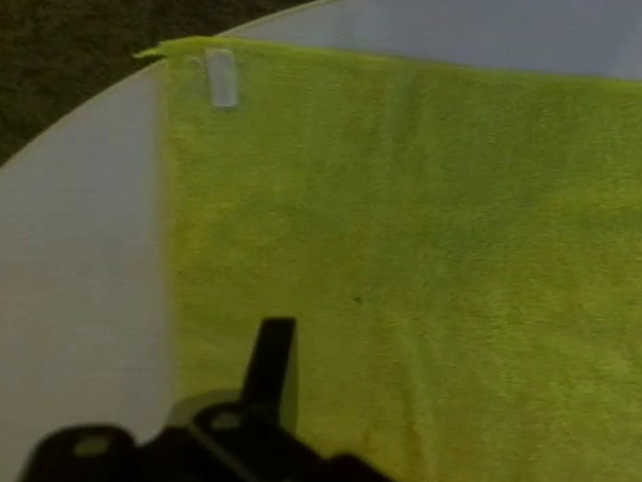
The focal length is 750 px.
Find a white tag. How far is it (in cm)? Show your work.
Location: (220, 64)
Edge pixels: (218, 48), (226, 108)
Size in the image = sqrt((226 - 218)^2 + (108 - 48)^2) = 61 px
Physical size: about 3.8 cm
Distance from the camera = focal length * physical size / size in the image = 750 * 3.8 / 61 = 46.7 cm
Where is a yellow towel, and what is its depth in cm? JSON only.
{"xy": [476, 213], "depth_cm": 48.3}
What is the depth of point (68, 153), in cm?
54.3
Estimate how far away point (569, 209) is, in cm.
46.6
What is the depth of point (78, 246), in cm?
56.8
